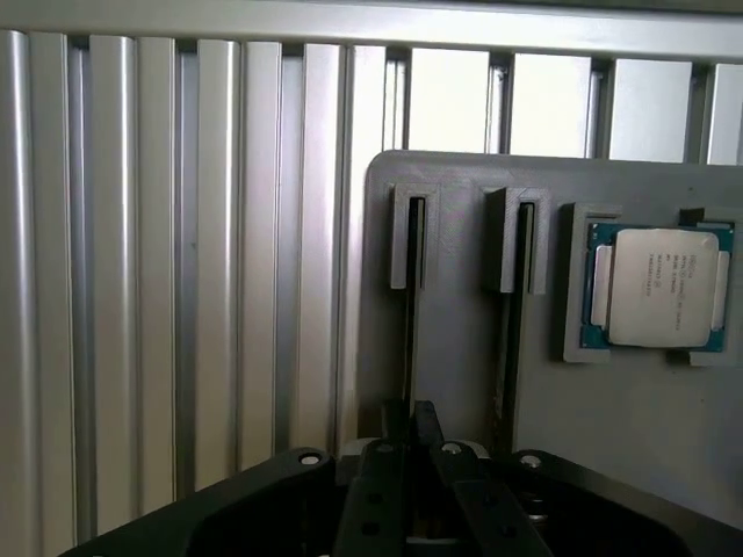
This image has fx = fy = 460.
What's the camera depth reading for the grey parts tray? 17.6cm
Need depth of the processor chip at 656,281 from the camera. 15.8cm
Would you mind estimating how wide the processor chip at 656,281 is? 5.0cm
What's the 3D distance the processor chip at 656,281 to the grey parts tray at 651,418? 5.7cm
